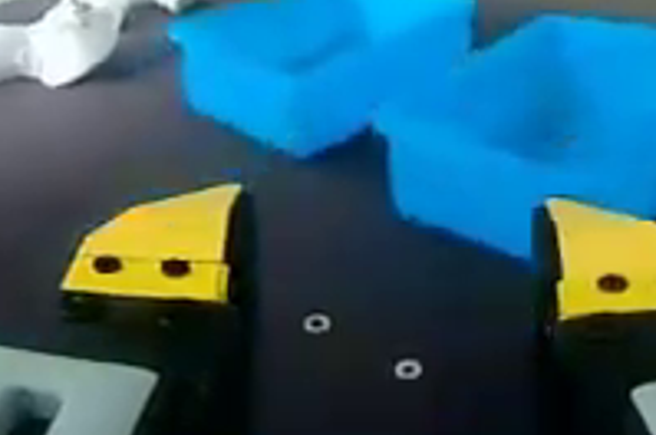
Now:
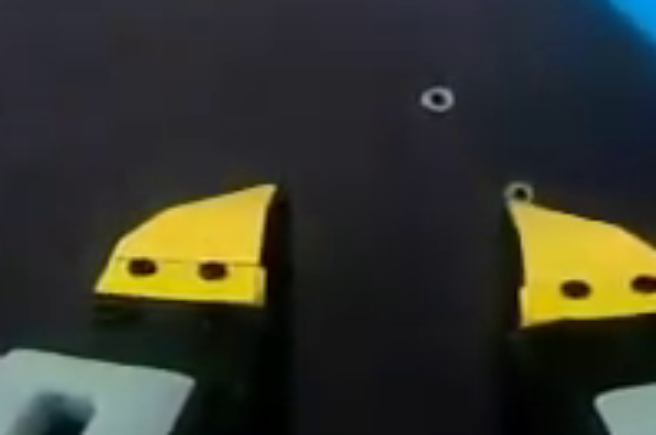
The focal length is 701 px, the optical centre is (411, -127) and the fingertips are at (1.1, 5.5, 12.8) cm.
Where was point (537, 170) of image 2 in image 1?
[417, 352]
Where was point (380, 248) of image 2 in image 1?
out of view
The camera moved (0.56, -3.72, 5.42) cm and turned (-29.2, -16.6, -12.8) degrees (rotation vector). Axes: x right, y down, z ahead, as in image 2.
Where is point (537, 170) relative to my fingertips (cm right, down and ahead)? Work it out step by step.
Same point in image 1: (417, 352)
Lens distortion: too large to triangulate
Depth by eye ~ 19.5 cm
Right of the camera ~ 3.8 cm
Down from the camera ~ 9.0 cm
Offset = (right, down, depth) - fingertips = (3.8, 9.0, 19.5) - (1.1, 5.5, 12.8) = (2.7, 3.5, 6.7) cm
Would closing now pinch that exact spot? no
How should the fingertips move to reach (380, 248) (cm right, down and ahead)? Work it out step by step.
Same point in image 1: out of view, so can't triangulate
Depth by eye ~ 17.3 cm
Right of the camera ~ -0.8 cm
Down from the camera ~ 10.3 cm
Offset = (right, down, depth) - fingertips = (-0.8, 10.3, 17.3) - (1.1, 5.5, 12.8) = (-1.9, 4.8, 4.5) cm
Would closing now pinch that exact spot? no
